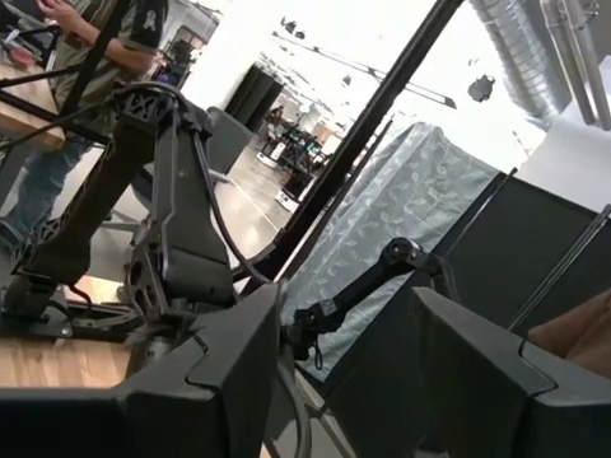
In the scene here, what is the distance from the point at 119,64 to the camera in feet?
4.590

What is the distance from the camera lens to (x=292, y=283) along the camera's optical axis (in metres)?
2.882

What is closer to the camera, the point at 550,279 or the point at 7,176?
the point at 7,176

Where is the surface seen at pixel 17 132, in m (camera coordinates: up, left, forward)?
(0.303, 0.909, 1.292)

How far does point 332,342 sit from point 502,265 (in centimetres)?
105.3

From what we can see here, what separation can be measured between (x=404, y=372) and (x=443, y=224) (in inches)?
33.23

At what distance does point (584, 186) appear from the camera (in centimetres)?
324.0

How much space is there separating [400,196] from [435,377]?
257.1cm

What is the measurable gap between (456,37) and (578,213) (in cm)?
260.3

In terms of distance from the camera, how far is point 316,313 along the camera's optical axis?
99.8 centimetres

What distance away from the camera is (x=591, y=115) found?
10.791 ft

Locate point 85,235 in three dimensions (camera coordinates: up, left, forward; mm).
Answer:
(-9, 297, 556)

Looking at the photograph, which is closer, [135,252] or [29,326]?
[135,252]

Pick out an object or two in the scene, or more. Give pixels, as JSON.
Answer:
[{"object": "person", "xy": [127, 57]}]

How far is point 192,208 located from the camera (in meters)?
0.346

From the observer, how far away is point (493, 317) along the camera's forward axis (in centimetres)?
198.5

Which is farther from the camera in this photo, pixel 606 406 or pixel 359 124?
pixel 359 124

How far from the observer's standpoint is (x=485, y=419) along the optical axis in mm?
66
